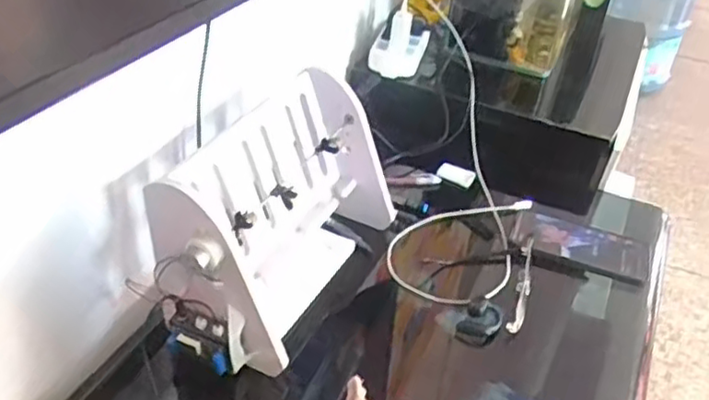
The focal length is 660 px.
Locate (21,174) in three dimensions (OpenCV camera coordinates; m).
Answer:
(-0.270, -0.021, 0.534)

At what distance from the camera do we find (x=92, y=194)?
0.575 metres

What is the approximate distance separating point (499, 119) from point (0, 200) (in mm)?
655

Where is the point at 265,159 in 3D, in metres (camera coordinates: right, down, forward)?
(-0.092, -0.041, 0.679)

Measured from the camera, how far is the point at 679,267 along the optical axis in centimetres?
132.6

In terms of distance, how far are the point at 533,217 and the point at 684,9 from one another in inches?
50.18

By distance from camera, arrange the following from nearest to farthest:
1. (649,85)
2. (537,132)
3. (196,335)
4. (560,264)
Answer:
1. (196,335)
2. (560,264)
3. (537,132)
4. (649,85)

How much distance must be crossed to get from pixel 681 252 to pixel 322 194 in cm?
95.7

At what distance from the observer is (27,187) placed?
53.5 cm

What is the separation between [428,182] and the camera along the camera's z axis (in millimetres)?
886

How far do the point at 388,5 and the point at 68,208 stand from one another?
25.10 inches

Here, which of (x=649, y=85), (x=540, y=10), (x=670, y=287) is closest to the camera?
(x=540, y=10)

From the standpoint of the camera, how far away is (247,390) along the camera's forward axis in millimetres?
765

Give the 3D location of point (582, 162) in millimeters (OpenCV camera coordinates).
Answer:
(328, -54, 949)

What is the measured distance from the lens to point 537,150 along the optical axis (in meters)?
0.956

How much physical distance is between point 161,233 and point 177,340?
0.104 metres

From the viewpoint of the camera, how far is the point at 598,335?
31.31 inches

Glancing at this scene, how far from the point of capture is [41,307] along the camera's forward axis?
55.3 centimetres

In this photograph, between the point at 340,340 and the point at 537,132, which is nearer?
the point at 340,340

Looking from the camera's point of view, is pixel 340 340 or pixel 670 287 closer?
pixel 340 340

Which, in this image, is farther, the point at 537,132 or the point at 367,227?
the point at 537,132

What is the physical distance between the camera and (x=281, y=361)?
0.606 meters

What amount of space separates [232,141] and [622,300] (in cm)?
48.3
